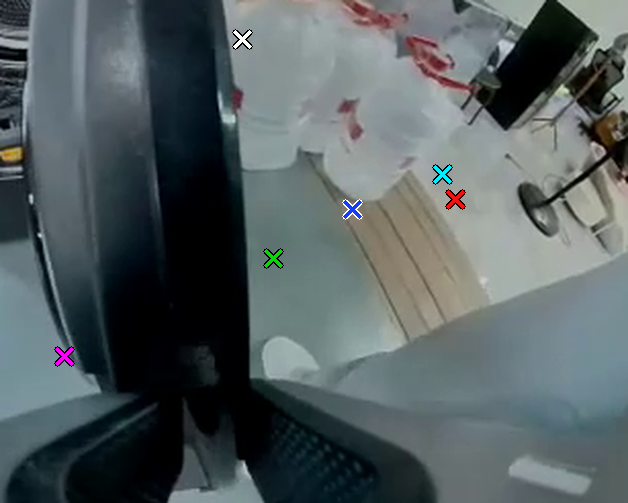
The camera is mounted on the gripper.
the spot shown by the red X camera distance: 161.8 cm
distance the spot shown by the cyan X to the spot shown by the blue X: 86.4 cm
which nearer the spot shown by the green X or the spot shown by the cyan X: The spot shown by the green X
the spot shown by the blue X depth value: 107.5 cm
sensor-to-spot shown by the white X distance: 59.1 cm
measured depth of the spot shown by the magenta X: 50.7 cm
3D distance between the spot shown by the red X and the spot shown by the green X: 119.2 cm
